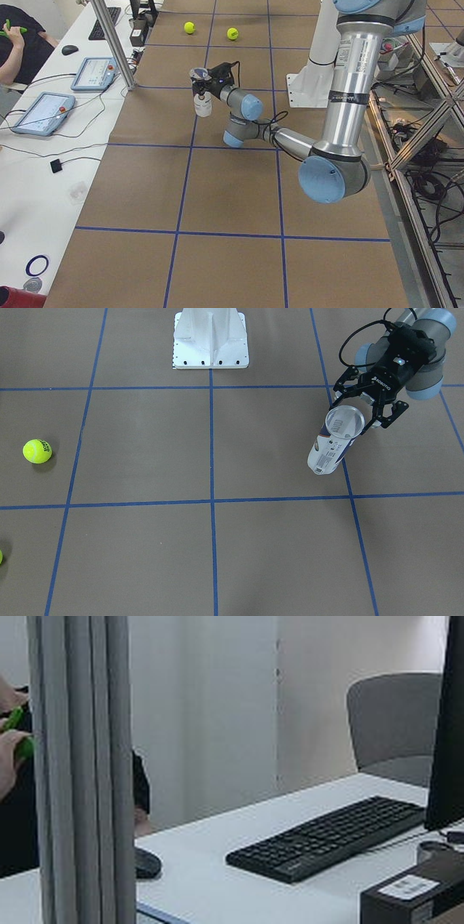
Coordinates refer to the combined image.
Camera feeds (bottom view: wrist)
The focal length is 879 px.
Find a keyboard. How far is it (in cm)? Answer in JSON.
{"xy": [328, 837], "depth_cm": 150.7}
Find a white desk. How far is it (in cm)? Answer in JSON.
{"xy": [247, 915], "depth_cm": 123.5}
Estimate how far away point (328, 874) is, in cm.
139.0
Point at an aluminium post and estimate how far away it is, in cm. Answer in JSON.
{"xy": [84, 694], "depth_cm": 57.6}
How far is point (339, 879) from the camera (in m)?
1.373
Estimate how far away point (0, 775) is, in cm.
147.0
